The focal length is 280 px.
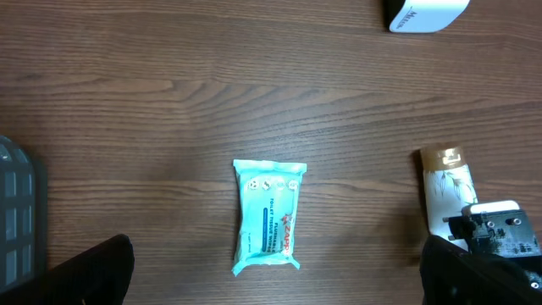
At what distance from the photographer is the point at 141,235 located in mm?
317

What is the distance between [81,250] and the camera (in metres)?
0.307

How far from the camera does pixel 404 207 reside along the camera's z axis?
36.7 cm

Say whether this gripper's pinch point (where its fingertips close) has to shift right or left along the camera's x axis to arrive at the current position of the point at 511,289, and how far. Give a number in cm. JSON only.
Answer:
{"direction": "right", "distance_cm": 5.8}

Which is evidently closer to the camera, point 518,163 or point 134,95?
point 134,95

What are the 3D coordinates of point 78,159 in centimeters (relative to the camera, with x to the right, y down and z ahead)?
(-22.4, 0.7, 31.4)

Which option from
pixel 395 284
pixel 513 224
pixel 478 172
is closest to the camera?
pixel 513 224

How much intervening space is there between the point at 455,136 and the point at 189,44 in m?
0.384

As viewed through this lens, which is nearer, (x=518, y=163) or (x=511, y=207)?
(x=511, y=207)

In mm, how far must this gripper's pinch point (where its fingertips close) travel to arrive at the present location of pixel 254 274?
262

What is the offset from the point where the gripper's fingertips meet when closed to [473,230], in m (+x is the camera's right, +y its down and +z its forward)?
(0.186, 0.038, 0.156)

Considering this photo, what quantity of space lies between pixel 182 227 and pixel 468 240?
29.9cm

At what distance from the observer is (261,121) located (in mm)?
349

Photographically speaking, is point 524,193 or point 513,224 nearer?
point 513,224

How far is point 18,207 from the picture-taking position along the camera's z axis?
0.782 feet

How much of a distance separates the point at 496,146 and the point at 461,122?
0.066 metres

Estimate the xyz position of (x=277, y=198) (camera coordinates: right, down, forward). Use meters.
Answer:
(0.005, 0.052, 0.319)

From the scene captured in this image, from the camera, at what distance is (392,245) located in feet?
1.181

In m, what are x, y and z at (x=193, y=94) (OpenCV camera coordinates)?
(-0.098, -0.073, 0.340)

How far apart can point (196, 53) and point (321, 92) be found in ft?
0.552

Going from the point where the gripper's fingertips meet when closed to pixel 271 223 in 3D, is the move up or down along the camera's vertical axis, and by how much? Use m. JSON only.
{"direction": "down", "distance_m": 0.047}

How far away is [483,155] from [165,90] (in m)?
0.446

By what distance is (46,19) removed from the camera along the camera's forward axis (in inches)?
12.72

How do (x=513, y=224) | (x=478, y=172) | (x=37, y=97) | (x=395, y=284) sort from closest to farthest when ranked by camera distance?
(x=513, y=224), (x=37, y=97), (x=395, y=284), (x=478, y=172)

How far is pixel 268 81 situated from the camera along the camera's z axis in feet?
1.166

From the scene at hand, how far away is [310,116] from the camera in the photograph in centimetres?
35.9

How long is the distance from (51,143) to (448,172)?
0.463m
